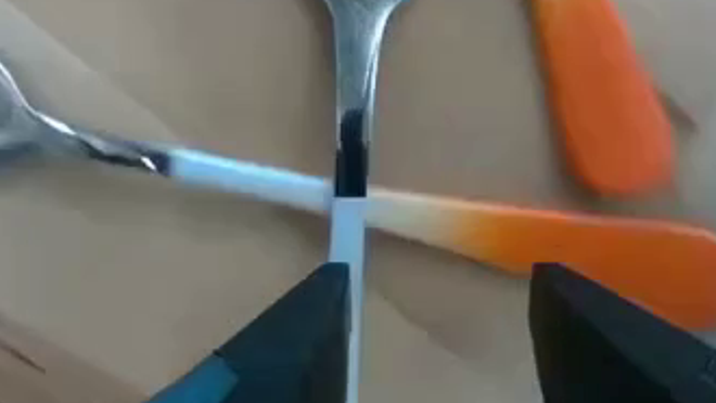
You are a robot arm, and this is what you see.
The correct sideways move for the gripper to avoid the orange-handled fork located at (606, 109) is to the left.
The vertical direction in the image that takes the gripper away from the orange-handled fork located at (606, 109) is down.
